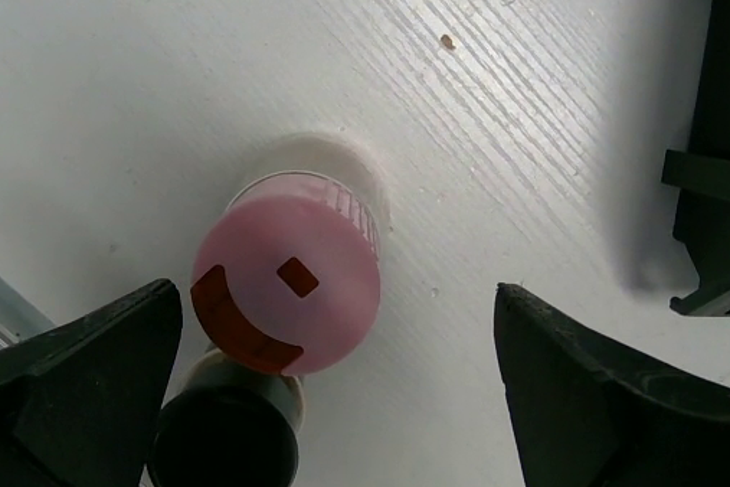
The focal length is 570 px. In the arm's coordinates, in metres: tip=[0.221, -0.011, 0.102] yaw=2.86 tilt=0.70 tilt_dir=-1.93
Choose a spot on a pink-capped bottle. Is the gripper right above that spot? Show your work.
Pink-capped bottle: pixel (287, 286)
Going straight down, the gripper lands at: (334, 293)
Error right in the picture ~ -0.013 m
Error up in the picture ~ 0.005 m
Picture right, in the arm's axes = (cos(yaw), sin(yaw)) = (cos(2.86), sin(2.86)) = (-0.961, 0.278)
Picture up, in the arm's axes = (-sin(yaw), cos(yaw)) = (-0.278, -0.961)
Move = error right * picture right + error up * picture up = -0.013 * (-0.961, 0.278) + 0.005 * (-0.278, -0.961) = (0.011, -0.008) m
Target = tip + move = (0.221, -0.011) + (0.011, -0.008) = (0.232, -0.019) m
Length of the move = sqrt(0.011**2 + (-0.008)**2) = 0.014 m
Lined up (within 0.02 m)? 0.014 < 0.02, so yes
